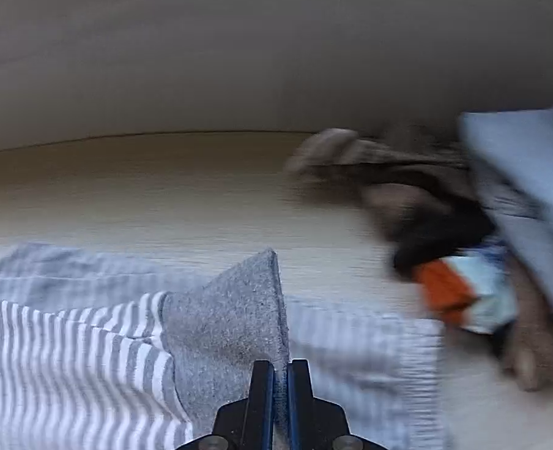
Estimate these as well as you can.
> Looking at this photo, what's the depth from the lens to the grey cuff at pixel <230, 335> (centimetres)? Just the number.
15.6
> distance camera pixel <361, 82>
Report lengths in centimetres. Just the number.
35.7
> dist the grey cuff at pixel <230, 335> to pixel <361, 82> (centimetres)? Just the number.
29.8
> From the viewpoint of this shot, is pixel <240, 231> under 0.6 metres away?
yes
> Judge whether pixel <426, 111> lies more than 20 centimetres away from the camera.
yes
